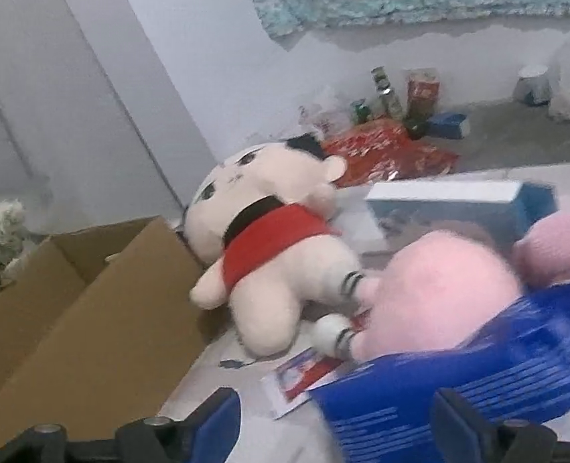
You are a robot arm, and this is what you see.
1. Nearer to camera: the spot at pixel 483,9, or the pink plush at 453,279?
The pink plush at 453,279.
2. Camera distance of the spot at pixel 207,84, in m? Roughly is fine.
1.73 meters.
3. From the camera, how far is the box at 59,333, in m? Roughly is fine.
0.36 meters.
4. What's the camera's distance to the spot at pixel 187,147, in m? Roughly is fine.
1.78 meters.
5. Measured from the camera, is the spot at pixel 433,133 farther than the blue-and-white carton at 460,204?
Yes.
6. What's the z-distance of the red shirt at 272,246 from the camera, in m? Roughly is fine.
0.38 meters.
